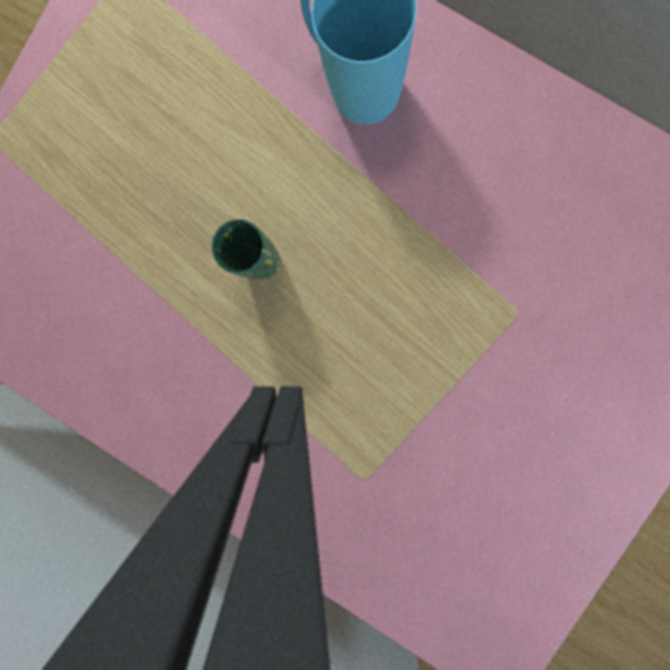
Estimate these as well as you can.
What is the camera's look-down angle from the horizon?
approx. 84°

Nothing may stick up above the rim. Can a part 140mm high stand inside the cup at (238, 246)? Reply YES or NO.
NO

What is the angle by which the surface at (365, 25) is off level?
approx. 86°

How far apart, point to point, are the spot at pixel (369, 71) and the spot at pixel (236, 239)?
approx. 225mm

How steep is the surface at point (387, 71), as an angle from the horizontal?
approx. 89°

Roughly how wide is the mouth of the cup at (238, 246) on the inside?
approx. 53mm

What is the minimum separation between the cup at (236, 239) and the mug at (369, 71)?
approx. 173mm

